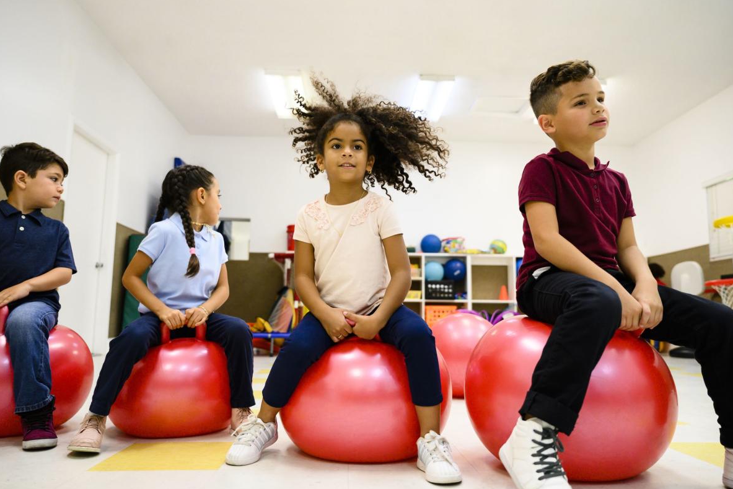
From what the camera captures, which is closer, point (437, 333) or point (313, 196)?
point (437, 333)

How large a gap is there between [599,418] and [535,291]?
15.7 inches

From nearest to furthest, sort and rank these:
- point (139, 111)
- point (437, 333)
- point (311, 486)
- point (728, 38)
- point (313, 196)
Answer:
1. point (311, 486)
2. point (437, 333)
3. point (728, 38)
4. point (139, 111)
5. point (313, 196)

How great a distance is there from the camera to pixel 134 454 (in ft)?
5.91

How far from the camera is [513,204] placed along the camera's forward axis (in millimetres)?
8179

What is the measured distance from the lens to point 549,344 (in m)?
1.38

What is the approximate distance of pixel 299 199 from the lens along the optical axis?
7961mm

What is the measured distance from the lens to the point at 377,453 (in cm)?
169

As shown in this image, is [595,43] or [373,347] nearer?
[373,347]

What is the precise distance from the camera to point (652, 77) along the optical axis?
234 inches

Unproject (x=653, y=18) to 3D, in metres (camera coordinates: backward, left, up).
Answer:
(-4.81, -2.58, 2.03)

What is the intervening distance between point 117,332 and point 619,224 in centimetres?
540

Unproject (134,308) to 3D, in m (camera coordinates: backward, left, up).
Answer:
(-5.84, 2.50, -0.69)

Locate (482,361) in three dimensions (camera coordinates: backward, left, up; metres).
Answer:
(-1.66, -0.36, -0.36)

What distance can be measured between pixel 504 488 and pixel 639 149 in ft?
26.3

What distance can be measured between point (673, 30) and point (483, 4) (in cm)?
190

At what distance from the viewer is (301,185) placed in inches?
315

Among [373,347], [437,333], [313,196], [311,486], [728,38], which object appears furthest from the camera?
[313,196]

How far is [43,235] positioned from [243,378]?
1.03 m

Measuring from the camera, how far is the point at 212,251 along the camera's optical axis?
8.11 ft

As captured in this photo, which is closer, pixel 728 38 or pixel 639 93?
pixel 728 38

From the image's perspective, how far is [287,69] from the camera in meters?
5.84

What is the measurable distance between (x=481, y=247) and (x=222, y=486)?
6.95 metres
